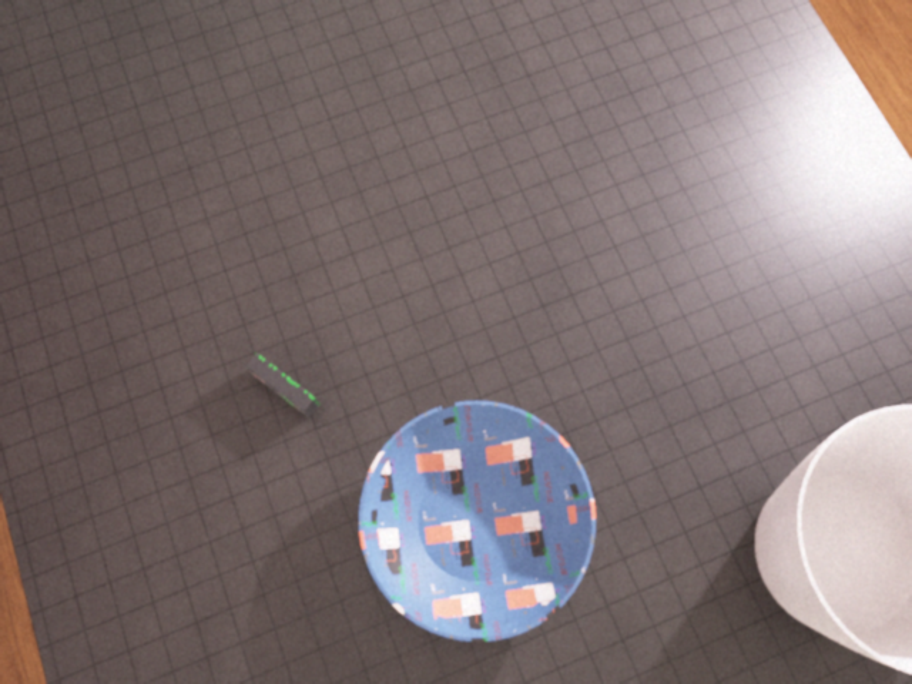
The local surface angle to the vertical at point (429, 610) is 43°.
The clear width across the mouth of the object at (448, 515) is 6.5 inches.
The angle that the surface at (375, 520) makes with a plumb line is 41°.
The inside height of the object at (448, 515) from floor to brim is 1.4 inches.
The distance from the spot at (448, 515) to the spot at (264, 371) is 7.1 inches.
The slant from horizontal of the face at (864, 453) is 81°.
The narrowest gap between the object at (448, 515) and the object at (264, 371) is 2.9 inches.
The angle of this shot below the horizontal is 73°.
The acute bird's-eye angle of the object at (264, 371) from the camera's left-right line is 37°.
